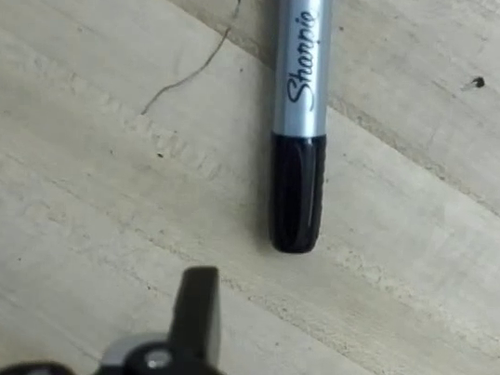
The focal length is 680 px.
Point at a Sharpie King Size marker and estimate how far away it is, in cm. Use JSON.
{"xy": [304, 73], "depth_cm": 26.2}
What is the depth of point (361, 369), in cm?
31.8
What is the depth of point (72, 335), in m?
0.31
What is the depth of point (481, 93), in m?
0.28
